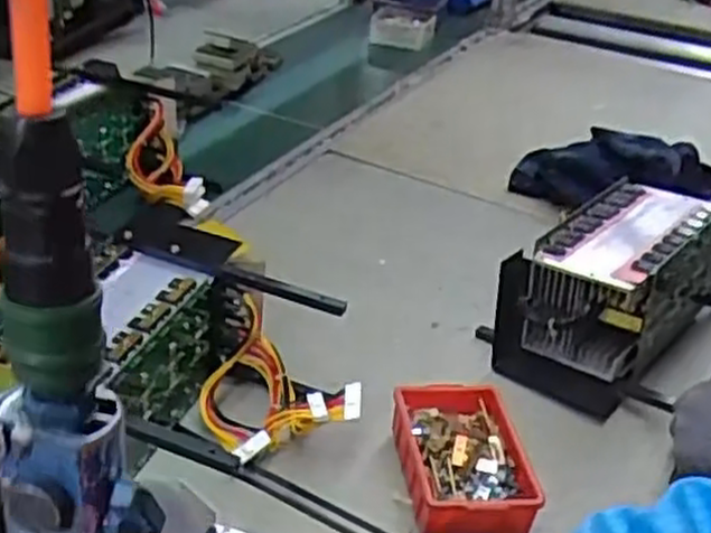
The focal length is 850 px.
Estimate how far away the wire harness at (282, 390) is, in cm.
80.0
